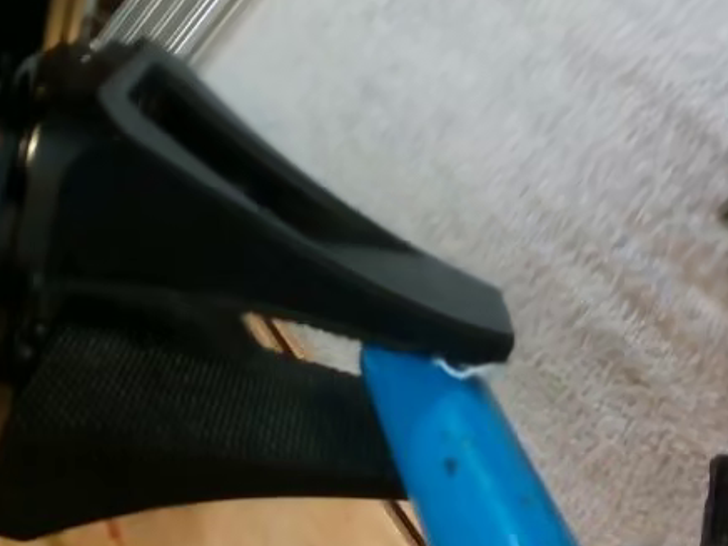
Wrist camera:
What's the z-distance of the spot at (339,241) from the camera?
[A] 29.3 centimetres [B] 5.6 centimetres [C] 16.9 centimetres [D] 9.7 centimetres
=> [C] 16.9 centimetres
What's the z-distance of the spot at (697,526) from the camera?
[A] 37.1 centimetres [B] 52.7 centimetres [C] 18.3 centimetres [D] 26.1 centimetres
=> [A] 37.1 centimetres
What's the z-distance of the spot at (242,404) from the camera?
[A] 8.3 centimetres [B] 17.2 centimetres
=> [B] 17.2 centimetres
What's the z-distance of the spot at (146,288) from the camera?
[A] 14.8 centimetres [B] 30.7 centimetres
=> [A] 14.8 centimetres
What's the z-distance of the spot at (533,232) from the camera?
[A] 13.9 centimetres [B] 25.0 centimetres [C] 44.8 centimetres [D] 80.2 centimetres
=> [C] 44.8 centimetres
What's the z-distance of the spot at (717,490) from the camera?
[A] 35.7 centimetres [B] 55.3 centimetres
=> [A] 35.7 centimetres
